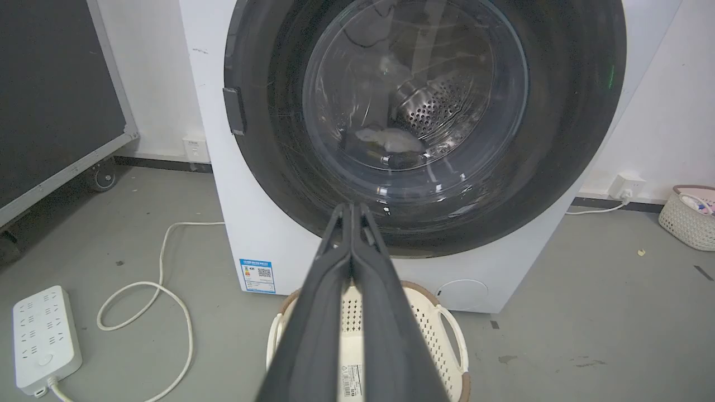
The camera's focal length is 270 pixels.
depth at the surface at x=320, y=77 - 38.4 cm
depth at the surface at x=538, y=189 - 38.4 cm
lens-to-surface at x=381, y=33 distance - 35.4 cm
the surface at x=99, y=245 depth from viewpoint - 77.1 cm
the surface at x=251, y=270 ↔ the surface at x=99, y=245 distance - 55.4 cm
